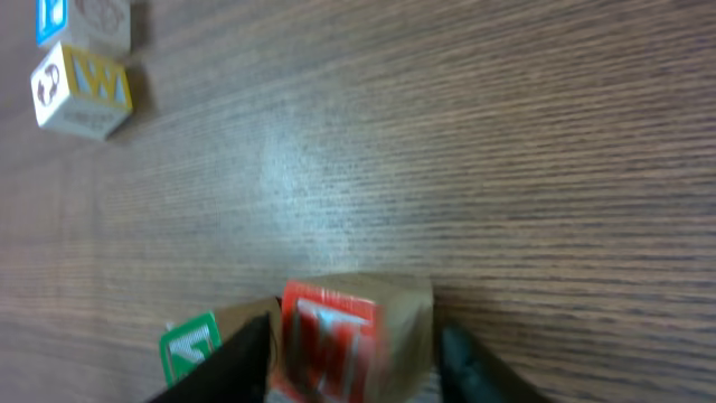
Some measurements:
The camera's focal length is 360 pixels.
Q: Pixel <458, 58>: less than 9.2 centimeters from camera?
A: No.
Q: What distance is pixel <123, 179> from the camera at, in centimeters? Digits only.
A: 19.1
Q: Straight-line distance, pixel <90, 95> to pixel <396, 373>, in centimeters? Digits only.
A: 18.4
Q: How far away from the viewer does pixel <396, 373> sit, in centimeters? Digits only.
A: 8.8
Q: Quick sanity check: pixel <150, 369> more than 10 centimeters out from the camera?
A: Yes.
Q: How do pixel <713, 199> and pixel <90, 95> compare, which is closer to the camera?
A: pixel <713, 199>
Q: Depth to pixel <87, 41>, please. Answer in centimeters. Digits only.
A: 17.8
